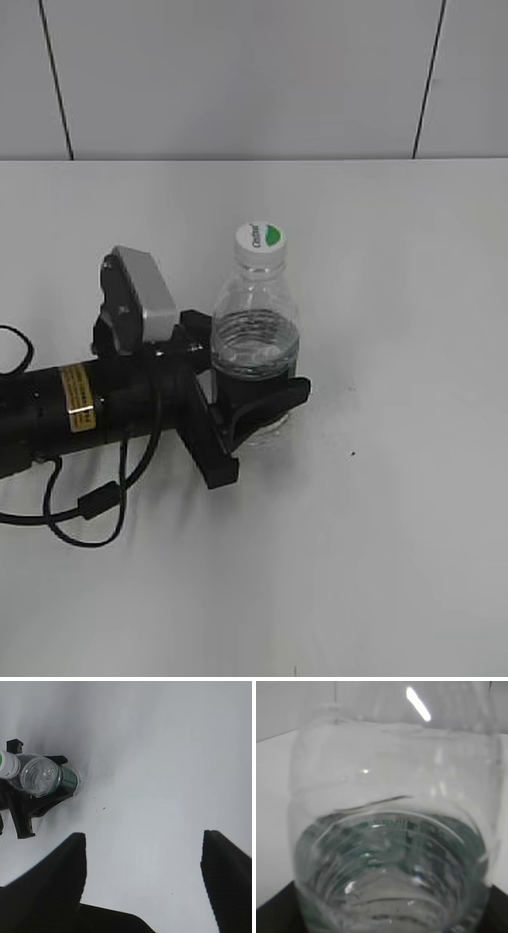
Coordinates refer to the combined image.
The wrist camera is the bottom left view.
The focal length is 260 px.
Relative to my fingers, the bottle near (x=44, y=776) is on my left.
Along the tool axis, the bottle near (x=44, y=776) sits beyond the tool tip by 24.5 centimetres.
